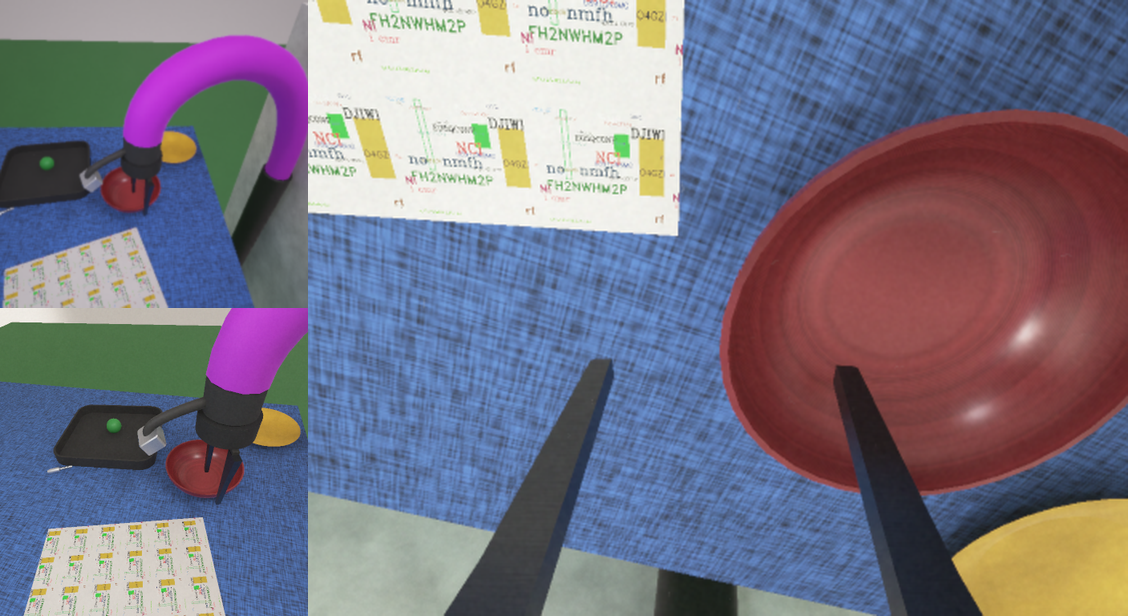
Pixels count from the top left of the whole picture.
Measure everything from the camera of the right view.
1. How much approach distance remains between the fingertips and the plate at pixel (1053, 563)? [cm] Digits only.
6.4
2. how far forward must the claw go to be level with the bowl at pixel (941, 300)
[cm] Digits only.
6.6
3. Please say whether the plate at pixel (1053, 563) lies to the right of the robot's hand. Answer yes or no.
yes
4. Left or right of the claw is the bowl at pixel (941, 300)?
right
